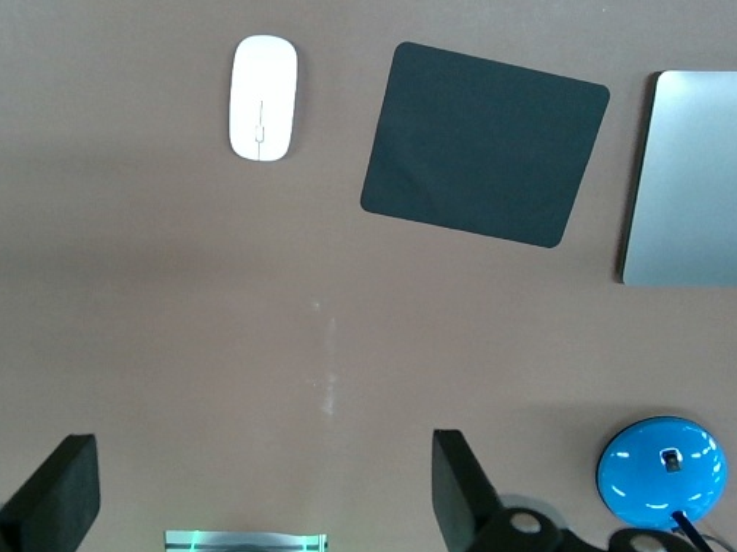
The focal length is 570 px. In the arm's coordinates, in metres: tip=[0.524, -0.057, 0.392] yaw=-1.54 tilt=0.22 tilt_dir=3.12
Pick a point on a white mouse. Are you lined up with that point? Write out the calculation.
White mouse: at (264, 57)
Where the gripper would land: (296, 167)
Offset right in the image ≈ -0.026 m
Offset up in the image ≈ 0.103 m
Image right, in the arm's axes = (cos(yaw), sin(yaw)) = (cos(-1.54), sin(-1.54)) = (0.031, -1.000)
Image up, in the arm's axes = (-sin(yaw), cos(yaw)) = (1.000, 0.031)
Move = offset right × image right + offset up × image up = -0.026 × (0.031, -1.000) + 0.103 × (1.000, 0.031) = (0.102, 0.029) m
New position = tip + move = (0.524, -0.057) + (0.102, 0.029) = (0.626, -0.028) m
Length of the move = √(0.102² + 0.029²) = 0.106 m
Lined up (within 0.02 m)? 0.106 ≥ 0.02, so no
